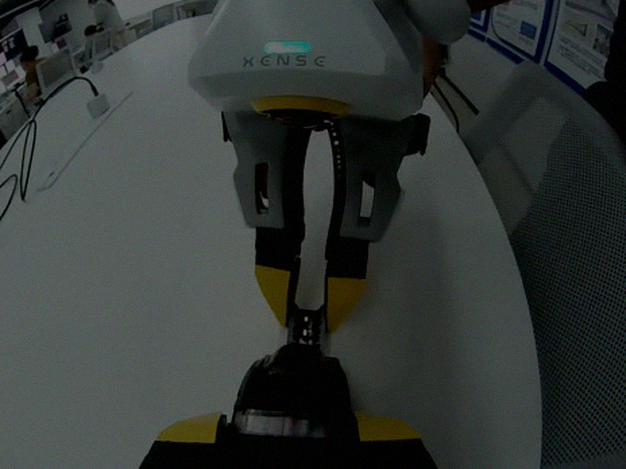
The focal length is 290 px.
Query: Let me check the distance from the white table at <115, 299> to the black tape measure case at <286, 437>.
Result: 194 millimeters
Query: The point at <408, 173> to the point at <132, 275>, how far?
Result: 277 millimeters
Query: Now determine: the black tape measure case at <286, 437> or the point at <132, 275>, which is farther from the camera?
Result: the point at <132, 275>
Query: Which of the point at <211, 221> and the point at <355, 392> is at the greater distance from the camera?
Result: the point at <211, 221>
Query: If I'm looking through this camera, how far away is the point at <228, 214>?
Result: 241 millimeters
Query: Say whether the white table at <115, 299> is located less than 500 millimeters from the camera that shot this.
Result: yep
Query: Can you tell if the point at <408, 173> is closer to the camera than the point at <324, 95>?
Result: nope
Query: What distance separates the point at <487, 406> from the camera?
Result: 145 millimeters
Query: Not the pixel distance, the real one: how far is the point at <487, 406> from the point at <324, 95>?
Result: 209 millimeters
